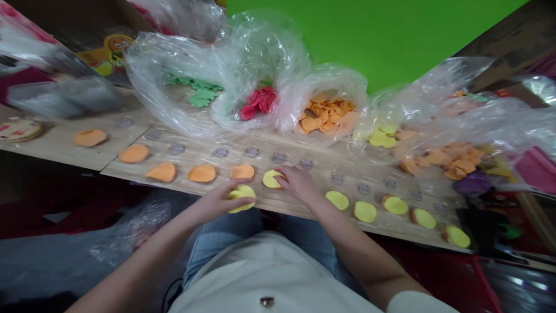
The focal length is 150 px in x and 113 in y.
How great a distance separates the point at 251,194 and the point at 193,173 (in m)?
0.169

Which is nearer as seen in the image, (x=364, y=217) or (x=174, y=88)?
(x=364, y=217)

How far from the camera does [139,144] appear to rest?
364 mm

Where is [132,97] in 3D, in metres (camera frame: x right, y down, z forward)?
(-0.441, -0.238, 0.421)

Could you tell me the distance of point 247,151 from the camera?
42.8 cm

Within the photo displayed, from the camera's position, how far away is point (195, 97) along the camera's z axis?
0.470m

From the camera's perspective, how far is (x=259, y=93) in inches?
18.40

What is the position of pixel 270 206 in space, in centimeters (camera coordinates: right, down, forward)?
(-2.0, 16.5, 36.8)

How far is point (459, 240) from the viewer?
1.370 feet

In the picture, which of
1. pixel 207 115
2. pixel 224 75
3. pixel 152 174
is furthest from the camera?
pixel 207 115

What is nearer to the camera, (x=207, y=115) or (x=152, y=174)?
(x=152, y=174)

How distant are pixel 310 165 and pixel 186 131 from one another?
367 millimetres

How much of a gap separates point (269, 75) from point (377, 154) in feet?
1.680

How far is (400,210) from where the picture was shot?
423 mm

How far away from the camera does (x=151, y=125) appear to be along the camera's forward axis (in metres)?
0.405

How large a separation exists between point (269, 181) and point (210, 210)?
165mm

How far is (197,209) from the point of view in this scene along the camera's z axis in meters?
0.237

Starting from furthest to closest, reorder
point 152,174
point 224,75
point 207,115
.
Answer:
point 207,115
point 224,75
point 152,174

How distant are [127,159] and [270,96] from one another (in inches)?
18.07

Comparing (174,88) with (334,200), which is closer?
(334,200)

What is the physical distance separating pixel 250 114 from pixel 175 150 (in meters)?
0.260

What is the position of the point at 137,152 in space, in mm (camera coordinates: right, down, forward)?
(-347, -14, 351)

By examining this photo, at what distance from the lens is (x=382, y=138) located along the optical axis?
55.2 cm
